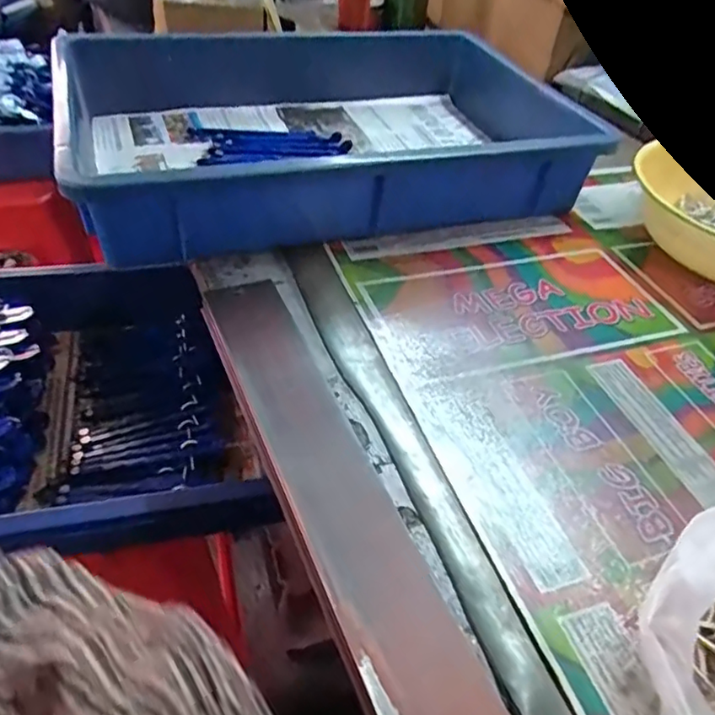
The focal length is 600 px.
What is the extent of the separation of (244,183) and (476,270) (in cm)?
18.6

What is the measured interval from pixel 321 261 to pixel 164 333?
0.229 meters

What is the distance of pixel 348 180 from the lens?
0.434m

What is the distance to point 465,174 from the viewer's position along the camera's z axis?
0.473m

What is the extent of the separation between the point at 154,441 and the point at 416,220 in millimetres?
290

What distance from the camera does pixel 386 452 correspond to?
332mm

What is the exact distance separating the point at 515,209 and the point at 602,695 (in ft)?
1.248

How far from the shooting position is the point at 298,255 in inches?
17.99

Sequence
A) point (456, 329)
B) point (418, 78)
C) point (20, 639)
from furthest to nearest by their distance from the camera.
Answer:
point (418, 78)
point (456, 329)
point (20, 639)

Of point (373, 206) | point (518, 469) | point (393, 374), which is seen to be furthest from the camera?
point (373, 206)

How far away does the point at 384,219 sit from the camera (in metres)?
0.483

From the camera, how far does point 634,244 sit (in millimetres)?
527

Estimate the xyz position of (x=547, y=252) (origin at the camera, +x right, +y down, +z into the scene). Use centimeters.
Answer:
(15.8, -8.7, 50.0)

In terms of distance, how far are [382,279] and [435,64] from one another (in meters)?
0.386

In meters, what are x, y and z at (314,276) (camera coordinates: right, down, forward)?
(-0.031, -0.059, 0.439)

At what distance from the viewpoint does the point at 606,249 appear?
51.4 centimetres

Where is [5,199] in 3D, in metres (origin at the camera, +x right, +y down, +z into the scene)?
(-0.508, -0.228, 0.869)

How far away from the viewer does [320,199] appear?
17.50 inches

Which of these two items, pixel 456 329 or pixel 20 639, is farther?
pixel 456 329

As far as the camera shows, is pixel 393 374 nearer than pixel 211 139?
Yes

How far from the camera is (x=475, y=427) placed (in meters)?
0.349

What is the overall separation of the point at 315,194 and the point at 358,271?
0.210 ft

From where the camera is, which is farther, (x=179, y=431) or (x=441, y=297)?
(x=179, y=431)
